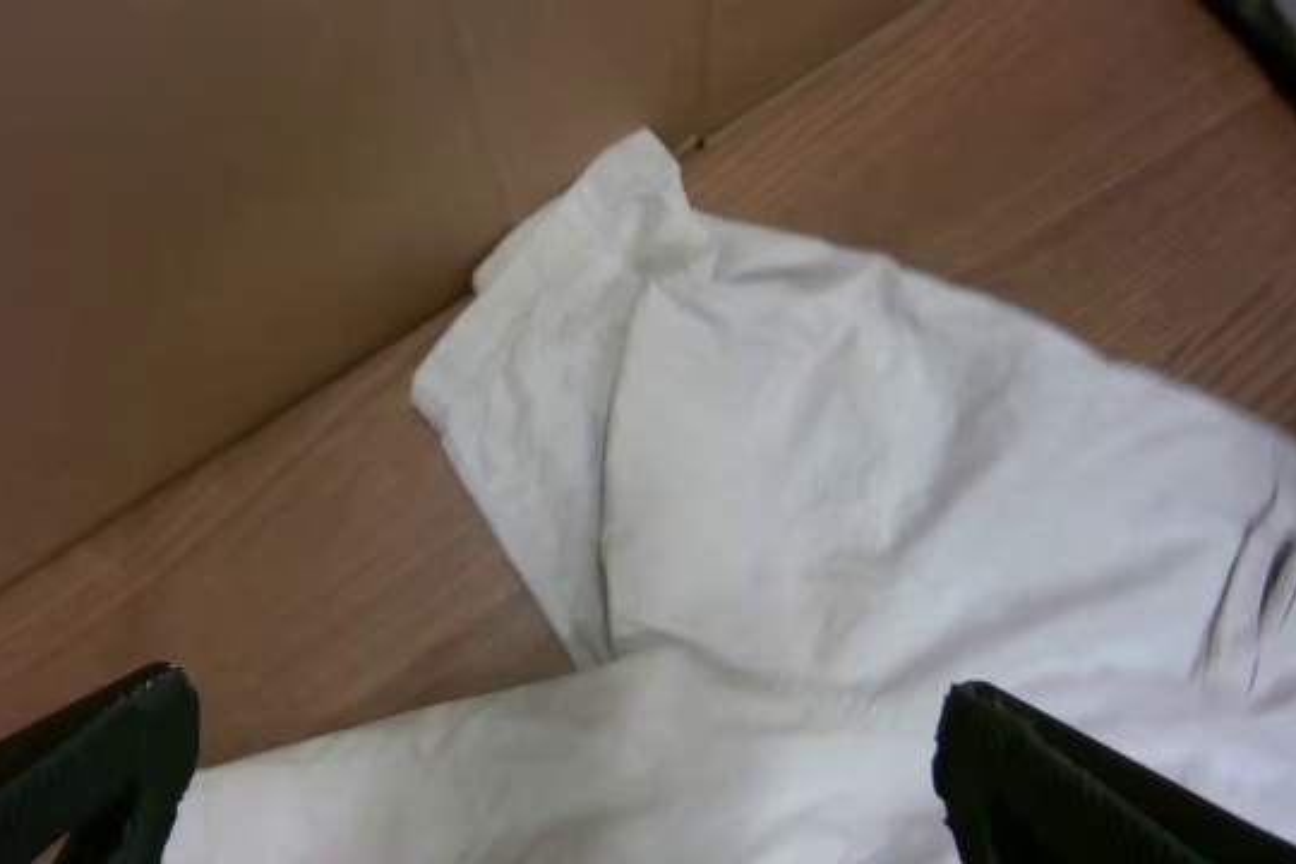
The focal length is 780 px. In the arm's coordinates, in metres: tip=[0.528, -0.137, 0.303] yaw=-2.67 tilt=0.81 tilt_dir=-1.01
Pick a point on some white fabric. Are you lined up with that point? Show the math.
White fabric: at (843, 502)
Where the gripper would land, going straight down: (627, 718)
Error right in the picture ≈ 0.114 m
Error up in the picture ≈ 0.107 m
Picture right, in the arm's axes = (cos(yaw), sin(yaw)) = (cos(-2.67), sin(-2.67)) = (-0.891, -0.454)
Picture up, in the arm's axes = (-sin(yaw), cos(yaw)) = (0.454, -0.891)
Move = error right × picture right + error up × picture up = 0.114 × (-0.891, -0.454) + 0.107 × (0.454, -0.891) = (-0.053, -0.147) m
Goal = tip + move = (0.528, -0.137) + (-0.053, -0.147) = (0.475, -0.284) m
Distance to move = √((-0.053)² + (-0.147)²) = 0.156 m
Lined up (within 0.02 m)? 0.156 ≥ 0.02, so no
